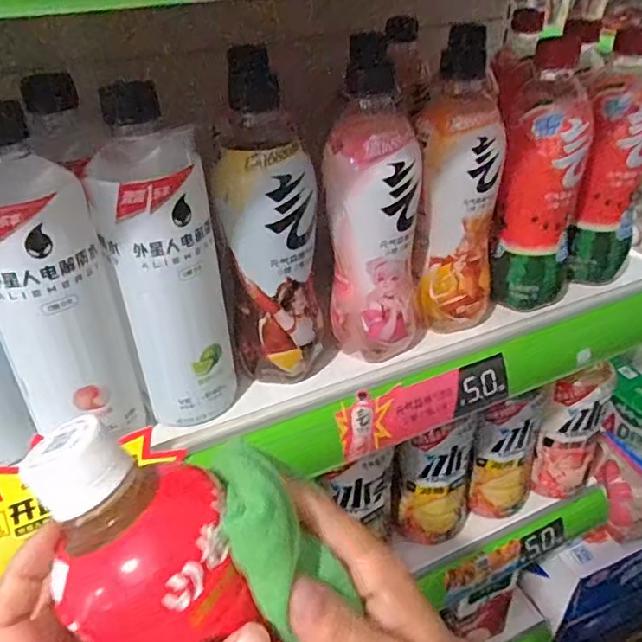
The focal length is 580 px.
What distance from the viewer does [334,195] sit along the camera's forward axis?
15.29 inches

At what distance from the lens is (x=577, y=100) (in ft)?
1.372

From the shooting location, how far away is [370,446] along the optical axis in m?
0.426

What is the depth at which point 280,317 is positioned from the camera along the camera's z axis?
0.397m

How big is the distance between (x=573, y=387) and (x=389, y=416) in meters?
0.286

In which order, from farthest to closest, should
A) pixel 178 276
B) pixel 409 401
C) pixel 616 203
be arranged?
pixel 616 203, pixel 409 401, pixel 178 276

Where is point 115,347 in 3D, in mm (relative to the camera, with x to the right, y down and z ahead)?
(-127, 16, 357)

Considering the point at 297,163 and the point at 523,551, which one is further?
the point at 523,551

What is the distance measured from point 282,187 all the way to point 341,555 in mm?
210

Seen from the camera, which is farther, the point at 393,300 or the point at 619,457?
the point at 619,457

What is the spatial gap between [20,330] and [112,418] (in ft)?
0.257

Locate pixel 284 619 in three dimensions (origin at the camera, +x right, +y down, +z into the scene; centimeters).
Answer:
(-1.3, 10.5, 20.4)

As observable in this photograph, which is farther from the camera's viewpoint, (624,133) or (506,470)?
(506,470)

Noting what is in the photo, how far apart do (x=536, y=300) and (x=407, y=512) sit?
0.293m

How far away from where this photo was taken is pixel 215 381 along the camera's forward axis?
1.289 ft

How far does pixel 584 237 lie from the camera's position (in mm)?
504

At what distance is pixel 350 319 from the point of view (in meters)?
0.430

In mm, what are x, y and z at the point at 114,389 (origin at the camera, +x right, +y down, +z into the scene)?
(-129, 43, 360)

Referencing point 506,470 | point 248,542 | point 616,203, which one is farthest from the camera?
point 506,470

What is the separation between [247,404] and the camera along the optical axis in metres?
0.422

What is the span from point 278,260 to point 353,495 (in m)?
0.278

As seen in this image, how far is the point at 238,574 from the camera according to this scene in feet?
0.668

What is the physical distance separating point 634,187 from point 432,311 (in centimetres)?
20.0
